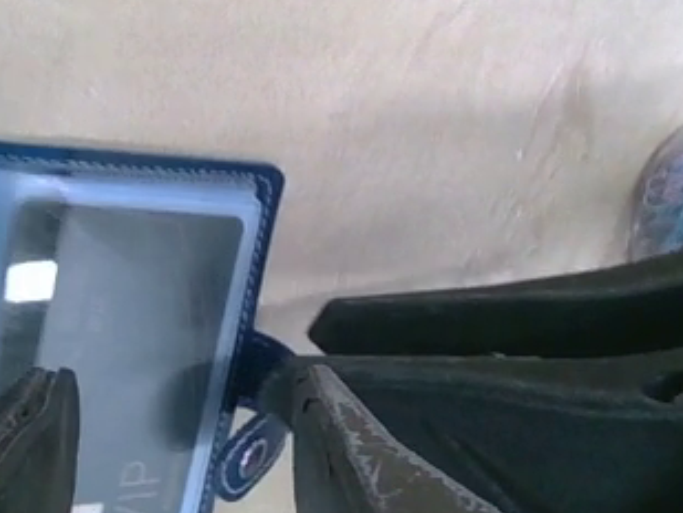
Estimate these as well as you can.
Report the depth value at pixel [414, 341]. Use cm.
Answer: About 21.8 cm from the camera.
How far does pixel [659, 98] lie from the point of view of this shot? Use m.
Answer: Close to 0.330 m.
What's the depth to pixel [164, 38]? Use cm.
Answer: Around 19.8 cm.
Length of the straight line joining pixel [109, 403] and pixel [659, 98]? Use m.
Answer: Around 0.217 m, point to point.
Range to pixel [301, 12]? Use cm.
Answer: About 22.0 cm from the camera.
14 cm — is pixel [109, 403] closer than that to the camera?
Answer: no
